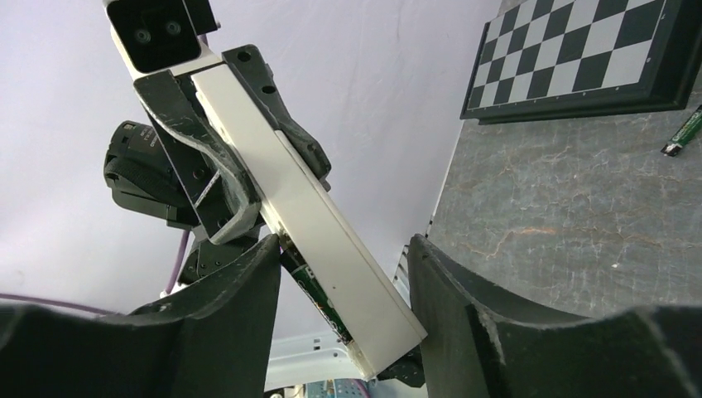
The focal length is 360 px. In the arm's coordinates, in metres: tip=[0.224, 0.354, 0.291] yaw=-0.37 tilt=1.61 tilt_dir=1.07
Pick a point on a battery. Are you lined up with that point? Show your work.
Battery: pixel (293, 263)
Going straight down, the gripper lands at: (345, 240)
Offset right in the picture ≈ -0.003 m
Offset up in the picture ≈ -0.014 m
Picture right, in the arm's axes = (cos(yaw), sin(yaw)) = (cos(-0.37), sin(-0.37)) = (0.932, -0.362)
Picture up, in the arm's axes = (-sin(yaw), cos(yaw)) = (0.362, 0.932)
Move = offset right * picture right + offset up * picture up = -0.003 * (0.932, -0.362) + (-0.014) * (0.362, 0.932) = (-0.008, -0.012) m
Target = tip + move = (0.224, 0.354) + (-0.008, -0.012) = (0.216, 0.342) m
Length of the move = sqrt((-0.008)^2 + (-0.012)^2) = 0.014 m
Lined up (within 0.02 m)? 0.014 < 0.02, so yes
